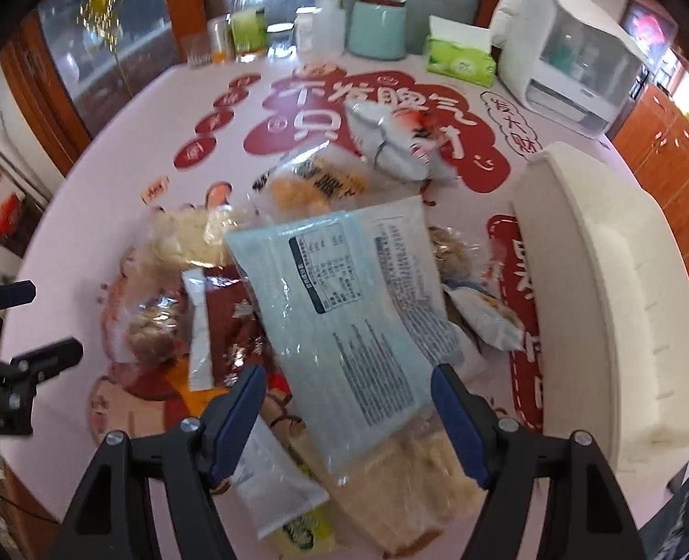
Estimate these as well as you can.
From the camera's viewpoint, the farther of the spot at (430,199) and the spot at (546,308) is the spot at (430,199).
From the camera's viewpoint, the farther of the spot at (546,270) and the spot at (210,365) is the spot at (546,270).
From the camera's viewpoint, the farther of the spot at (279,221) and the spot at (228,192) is the spot at (228,192).
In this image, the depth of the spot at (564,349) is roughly 6.1 in.
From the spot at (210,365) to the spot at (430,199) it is 9.1 in.
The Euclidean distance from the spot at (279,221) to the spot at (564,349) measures 9.0 in.
